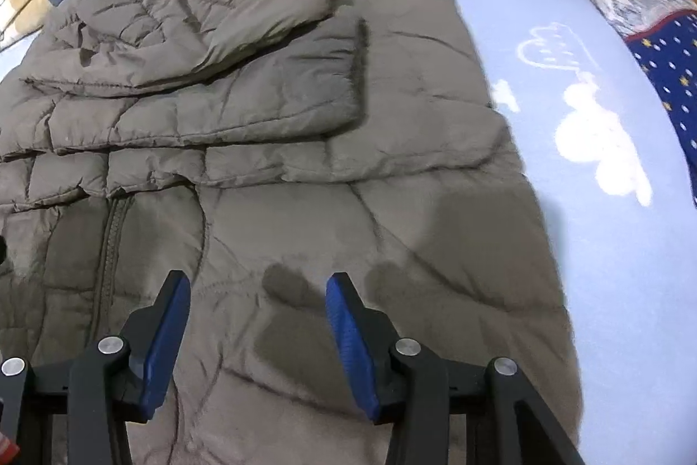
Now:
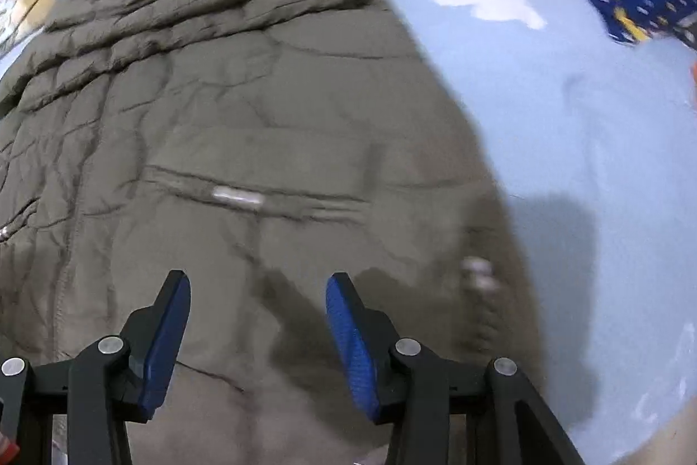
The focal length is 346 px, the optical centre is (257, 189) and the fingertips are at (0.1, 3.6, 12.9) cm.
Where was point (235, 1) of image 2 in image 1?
[318, 133]
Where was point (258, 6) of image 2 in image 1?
[354, 150]
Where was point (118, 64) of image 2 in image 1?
[120, 192]
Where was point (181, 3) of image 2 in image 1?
[229, 121]
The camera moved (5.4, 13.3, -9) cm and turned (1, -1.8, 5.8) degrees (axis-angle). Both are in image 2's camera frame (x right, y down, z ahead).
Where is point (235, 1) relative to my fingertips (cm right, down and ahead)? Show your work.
In image 1: (318, 133)
Lens distortion: too large to triangulate
Depth by eye ≈ 26.5 cm
Right of the camera ≈ -1.9 cm
Down from the camera ≈ -16.1 cm
Offset = (right, down, depth) - fingertips = (-1.9, -16.1, 26.5) - (0.1, 3.6, 12.9) = (-2.0, -19.7, 13.6) cm
Is that point where the fingertips would close? no
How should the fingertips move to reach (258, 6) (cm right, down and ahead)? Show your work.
In image 1: (354, 150)
Lens distortion: too large to triangulate
Depth by eye ≈ 26.5 cm
Right of the camera ≈ 0.1 cm
Down from the camera ≈ -15.6 cm
Offset = (right, down, depth) - fingertips = (0.1, -15.6, 26.5) - (0.1, 3.6, 12.9) = (0.0, -19.2, 13.6) cm
Is that point where the fingertips would close? no
